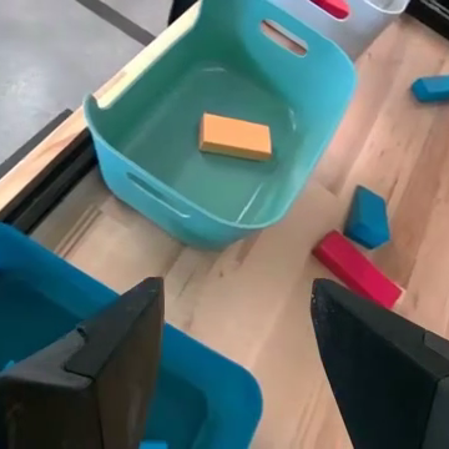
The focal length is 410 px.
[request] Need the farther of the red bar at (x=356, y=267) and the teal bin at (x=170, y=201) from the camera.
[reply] the red bar
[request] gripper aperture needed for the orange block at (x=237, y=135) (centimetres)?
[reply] 3.2 cm
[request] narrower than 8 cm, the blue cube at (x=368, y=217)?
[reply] yep
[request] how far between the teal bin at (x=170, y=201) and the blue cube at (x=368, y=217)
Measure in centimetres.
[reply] 18.5 cm
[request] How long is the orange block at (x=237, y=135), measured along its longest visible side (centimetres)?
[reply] 6.3 cm
